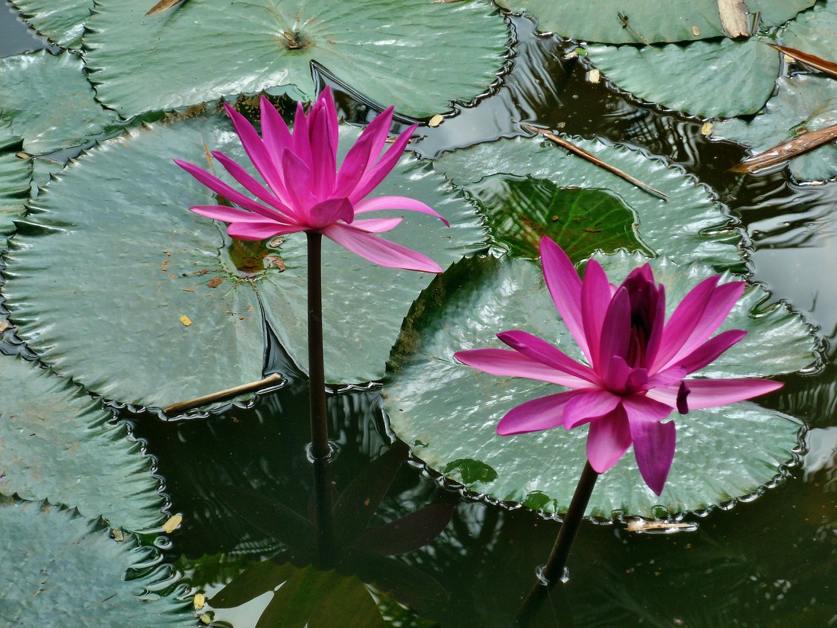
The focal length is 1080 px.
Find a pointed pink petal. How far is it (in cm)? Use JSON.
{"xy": [516, 366], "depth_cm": 57.0}
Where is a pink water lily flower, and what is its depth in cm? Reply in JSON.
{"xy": [621, 362], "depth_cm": 53.3}
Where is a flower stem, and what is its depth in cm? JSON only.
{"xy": [319, 397], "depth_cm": 67.1}
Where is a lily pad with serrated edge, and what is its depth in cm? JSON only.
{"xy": [561, 454], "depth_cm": 68.6}
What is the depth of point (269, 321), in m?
0.77
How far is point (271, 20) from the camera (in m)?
1.01
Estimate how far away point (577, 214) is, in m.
0.85
